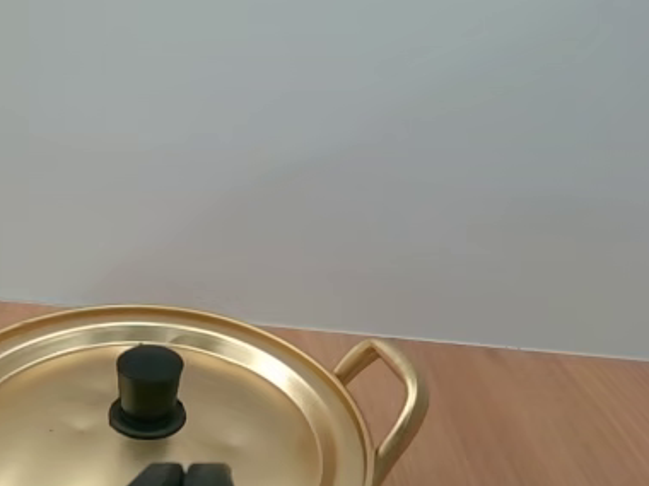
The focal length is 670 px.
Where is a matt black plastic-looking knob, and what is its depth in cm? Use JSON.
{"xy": [147, 413], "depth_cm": 22.9}
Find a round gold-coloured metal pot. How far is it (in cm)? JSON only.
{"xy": [2, 459], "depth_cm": 22.1}
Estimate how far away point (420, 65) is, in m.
0.36
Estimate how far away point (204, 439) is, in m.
0.23
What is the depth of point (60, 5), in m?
0.35
